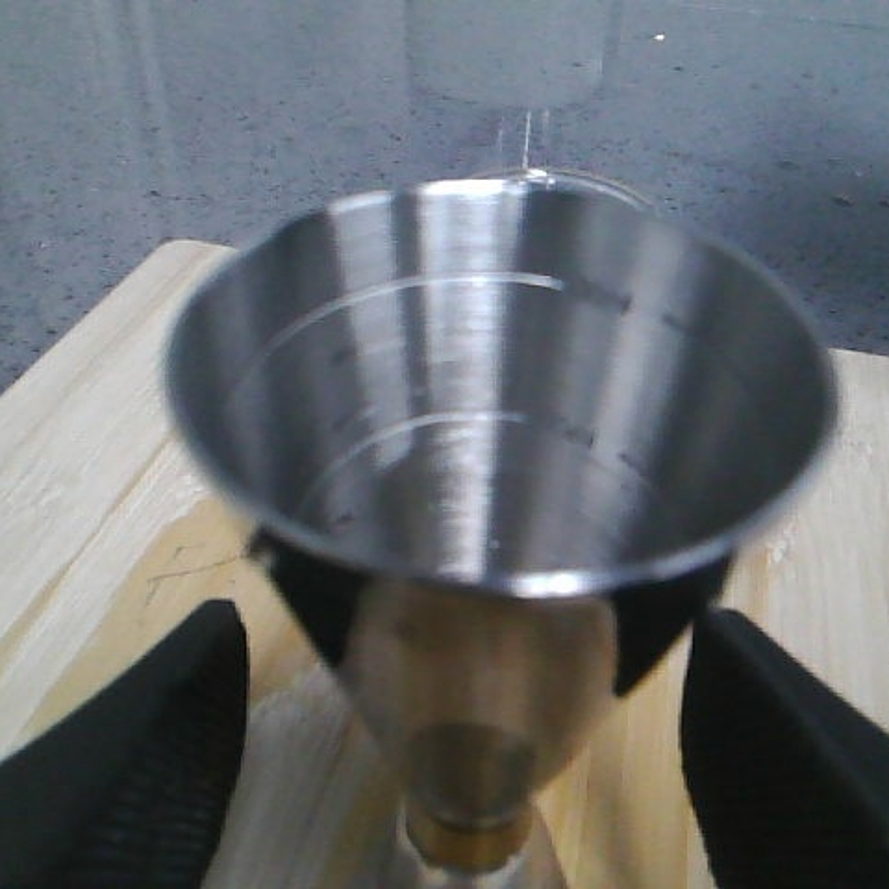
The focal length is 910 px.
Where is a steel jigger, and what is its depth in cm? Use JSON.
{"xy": [502, 415], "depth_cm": 9.8}
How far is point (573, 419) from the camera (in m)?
0.10
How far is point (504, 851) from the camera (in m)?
0.10
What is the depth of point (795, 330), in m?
0.07
